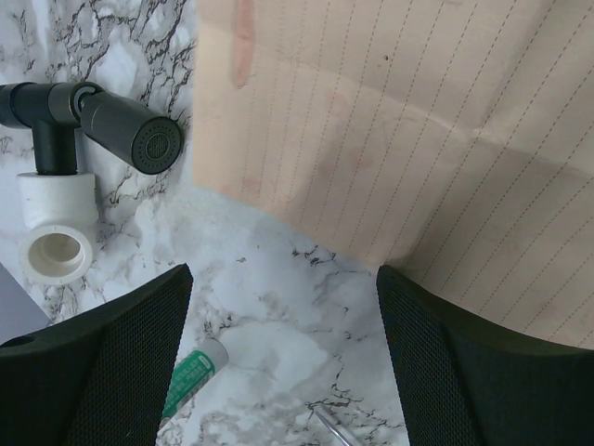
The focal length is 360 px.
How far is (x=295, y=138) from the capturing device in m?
0.151

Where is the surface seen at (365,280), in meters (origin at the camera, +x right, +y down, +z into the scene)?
(0.028, 0.023, 0.158)

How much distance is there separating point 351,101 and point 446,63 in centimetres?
3.4

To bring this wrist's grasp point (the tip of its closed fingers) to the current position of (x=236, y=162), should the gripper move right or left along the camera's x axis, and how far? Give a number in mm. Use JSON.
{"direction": "left", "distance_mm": 23}

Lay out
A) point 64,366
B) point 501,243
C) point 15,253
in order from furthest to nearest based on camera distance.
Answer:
point 15,253, point 501,243, point 64,366

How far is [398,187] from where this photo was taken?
0.452 ft

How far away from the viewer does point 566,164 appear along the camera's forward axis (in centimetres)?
11.1

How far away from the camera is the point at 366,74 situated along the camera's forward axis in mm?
130

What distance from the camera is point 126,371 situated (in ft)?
0.308

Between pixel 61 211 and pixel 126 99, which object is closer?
pixel 126 99

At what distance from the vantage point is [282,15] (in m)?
0.136

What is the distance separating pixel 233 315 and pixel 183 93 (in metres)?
0.119

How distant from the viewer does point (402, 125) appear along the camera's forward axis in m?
0.130

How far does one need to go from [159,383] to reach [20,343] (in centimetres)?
5.0

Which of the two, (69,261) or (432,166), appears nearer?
(432,166)

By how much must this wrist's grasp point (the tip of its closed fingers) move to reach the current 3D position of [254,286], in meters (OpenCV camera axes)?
(-0.017, 0.012, 0.041)

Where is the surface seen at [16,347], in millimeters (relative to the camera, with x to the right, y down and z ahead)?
(-55, 23, 69)

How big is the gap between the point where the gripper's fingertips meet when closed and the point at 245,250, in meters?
0.042

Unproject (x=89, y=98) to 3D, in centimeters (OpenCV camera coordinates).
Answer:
(-9.9, -6.0, 16.9)

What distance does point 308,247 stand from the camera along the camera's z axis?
166 mm

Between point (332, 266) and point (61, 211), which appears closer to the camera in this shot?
point (332, 266)

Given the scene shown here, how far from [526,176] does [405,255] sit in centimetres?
5.1

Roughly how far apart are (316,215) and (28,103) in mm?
166

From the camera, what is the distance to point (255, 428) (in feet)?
0.758

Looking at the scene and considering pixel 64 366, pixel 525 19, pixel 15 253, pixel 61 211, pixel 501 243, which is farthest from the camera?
pixel 15 253

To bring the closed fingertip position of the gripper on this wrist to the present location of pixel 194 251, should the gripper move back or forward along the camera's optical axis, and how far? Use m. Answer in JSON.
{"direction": "forward", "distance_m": 0.053}

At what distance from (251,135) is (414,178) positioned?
73 mm
